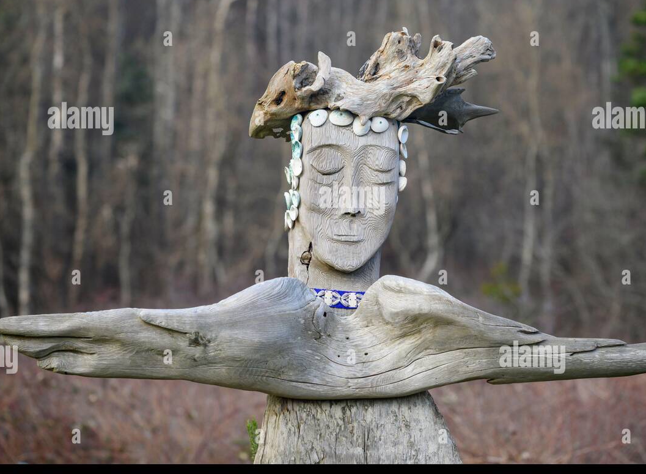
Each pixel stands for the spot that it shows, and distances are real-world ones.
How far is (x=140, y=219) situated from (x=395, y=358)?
52.5ft

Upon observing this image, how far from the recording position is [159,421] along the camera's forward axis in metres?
8.00

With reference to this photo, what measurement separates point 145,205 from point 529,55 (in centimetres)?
918

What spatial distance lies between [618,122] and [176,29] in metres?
13.7

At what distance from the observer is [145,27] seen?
21119 mm

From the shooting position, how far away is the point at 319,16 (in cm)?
2167

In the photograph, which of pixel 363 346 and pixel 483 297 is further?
pixel 483 297

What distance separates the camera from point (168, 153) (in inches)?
749

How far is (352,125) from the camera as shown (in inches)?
149

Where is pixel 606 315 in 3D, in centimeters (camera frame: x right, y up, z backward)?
(488, -135, -1444)

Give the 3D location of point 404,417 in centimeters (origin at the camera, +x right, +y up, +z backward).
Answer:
(35, -77, -361)

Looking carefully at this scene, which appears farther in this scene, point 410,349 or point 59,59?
point 59,59

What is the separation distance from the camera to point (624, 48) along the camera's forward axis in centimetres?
1538

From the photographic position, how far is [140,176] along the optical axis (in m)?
19.7

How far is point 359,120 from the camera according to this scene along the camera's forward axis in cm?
377

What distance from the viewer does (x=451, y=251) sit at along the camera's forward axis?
21.0 meters

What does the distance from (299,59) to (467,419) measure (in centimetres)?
1325

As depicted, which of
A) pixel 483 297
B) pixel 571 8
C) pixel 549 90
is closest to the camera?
pixel 483 297

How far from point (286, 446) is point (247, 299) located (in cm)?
71

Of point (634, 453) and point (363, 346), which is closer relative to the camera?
point (363, 346)

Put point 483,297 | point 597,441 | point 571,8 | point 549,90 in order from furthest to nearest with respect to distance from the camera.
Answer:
1. point 571,8
2. point 549,90
3. point 483,297
4. point 597,441

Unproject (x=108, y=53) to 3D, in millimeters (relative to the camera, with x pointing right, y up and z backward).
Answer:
(-4623, 3955, -18374)

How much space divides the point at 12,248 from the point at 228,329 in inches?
559
